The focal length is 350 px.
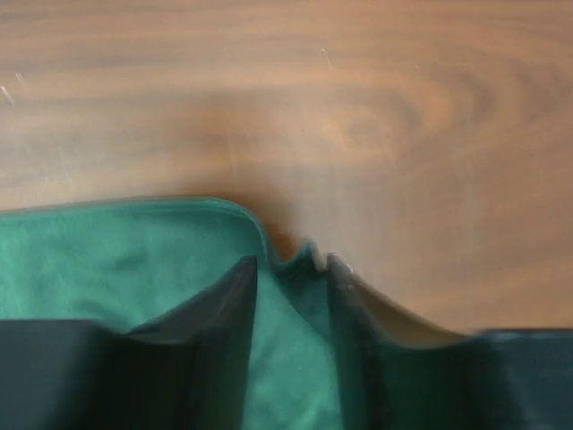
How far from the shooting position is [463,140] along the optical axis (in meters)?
0.194

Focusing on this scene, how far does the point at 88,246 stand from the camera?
6.58 inches

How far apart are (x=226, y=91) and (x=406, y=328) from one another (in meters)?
0.137

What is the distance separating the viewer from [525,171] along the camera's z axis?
8.08 inches

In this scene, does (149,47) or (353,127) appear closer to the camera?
(149,47)

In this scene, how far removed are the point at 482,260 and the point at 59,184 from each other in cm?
23.1

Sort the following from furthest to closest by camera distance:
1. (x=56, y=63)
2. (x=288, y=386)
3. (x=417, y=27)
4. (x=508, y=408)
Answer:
(x=288, y=386) → (x=417, y=27) → (x=56, y=63) → (x=508, y=408)

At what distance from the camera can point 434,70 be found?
183mm

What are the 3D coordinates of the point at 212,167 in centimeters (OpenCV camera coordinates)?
(-4.0, -2.6, 17.2)

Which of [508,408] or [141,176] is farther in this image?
[141,176]

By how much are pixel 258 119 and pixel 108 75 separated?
0.069 m

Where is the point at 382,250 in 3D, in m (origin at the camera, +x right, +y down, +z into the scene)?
(0.050, 0.017, 0.198)

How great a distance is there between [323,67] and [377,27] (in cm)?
3.4

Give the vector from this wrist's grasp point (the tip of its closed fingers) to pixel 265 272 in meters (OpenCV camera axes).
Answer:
(-0.014, 0.010, 0.037)

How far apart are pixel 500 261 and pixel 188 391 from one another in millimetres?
214

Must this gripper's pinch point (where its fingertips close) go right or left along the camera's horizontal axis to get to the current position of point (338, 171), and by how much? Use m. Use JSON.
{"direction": "right", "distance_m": 0.025}

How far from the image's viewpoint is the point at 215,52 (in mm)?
163

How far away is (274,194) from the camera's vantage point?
7.10 inches

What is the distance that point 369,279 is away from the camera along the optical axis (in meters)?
0.200

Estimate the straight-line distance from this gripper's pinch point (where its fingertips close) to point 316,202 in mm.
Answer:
47

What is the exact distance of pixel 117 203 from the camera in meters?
0.167

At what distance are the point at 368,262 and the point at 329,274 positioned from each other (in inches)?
3.26

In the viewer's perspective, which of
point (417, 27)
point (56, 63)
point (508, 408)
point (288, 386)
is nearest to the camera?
point (508, 408)

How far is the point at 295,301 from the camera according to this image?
0.194 meters

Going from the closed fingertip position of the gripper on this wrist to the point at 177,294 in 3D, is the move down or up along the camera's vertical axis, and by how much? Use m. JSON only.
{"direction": "down", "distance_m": 0.020}

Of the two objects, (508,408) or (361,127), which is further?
(361,127)

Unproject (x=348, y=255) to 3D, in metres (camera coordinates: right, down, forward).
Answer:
(0.030, 0.019, 0.195)
